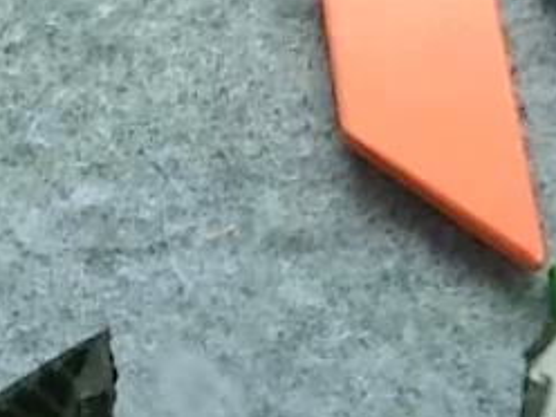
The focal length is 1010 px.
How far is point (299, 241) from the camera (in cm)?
15.5
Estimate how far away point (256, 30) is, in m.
0.164
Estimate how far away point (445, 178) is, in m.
0.144
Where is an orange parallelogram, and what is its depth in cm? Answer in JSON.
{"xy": [427, 108], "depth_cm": 14.6}
